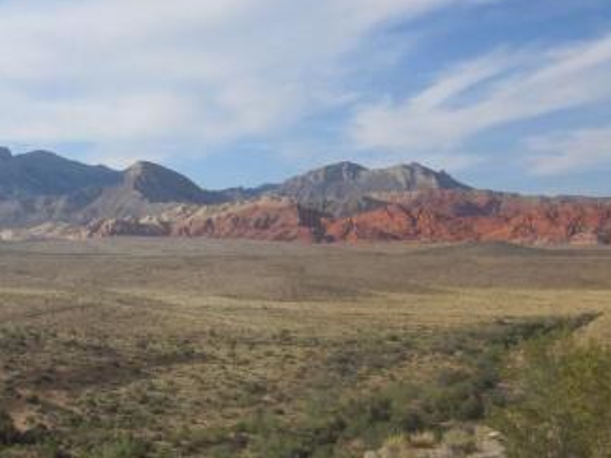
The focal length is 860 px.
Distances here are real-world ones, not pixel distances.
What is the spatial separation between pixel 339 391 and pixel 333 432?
259 inches

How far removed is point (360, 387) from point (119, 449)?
11.4 metres

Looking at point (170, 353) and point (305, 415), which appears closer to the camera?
point (305, 415)

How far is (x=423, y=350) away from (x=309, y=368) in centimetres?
710

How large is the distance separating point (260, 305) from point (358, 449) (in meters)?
44.4

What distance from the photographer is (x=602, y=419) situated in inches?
328

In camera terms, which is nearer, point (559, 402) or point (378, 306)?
point (559, 402)

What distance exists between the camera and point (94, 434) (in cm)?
2259

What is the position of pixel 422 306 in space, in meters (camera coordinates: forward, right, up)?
(64.46, 8.38, -5.74)

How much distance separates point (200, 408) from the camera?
26.3m

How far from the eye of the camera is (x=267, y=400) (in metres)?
27.7

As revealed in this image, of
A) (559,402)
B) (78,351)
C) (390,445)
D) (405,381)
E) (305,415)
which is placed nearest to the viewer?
(559,402)

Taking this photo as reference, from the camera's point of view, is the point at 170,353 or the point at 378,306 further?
the point at 378,306

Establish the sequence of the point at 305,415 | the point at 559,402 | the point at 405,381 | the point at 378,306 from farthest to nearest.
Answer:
the point at 378,306, the point at 405,381, the point at 305,415, the point at 559,402

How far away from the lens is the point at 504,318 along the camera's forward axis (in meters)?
54.3

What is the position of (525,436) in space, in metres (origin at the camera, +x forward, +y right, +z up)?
(12.48, 3.04, -2.92)

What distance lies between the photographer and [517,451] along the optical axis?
1242cm

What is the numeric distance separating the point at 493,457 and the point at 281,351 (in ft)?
74.3

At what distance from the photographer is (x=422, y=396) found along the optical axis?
2535 cm

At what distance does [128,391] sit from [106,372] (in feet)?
13.5

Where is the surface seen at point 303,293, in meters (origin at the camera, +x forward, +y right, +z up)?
(72.61, -0.27, -5.46)

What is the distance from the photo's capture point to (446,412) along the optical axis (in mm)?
23473

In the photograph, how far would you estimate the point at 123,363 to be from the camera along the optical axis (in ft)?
114
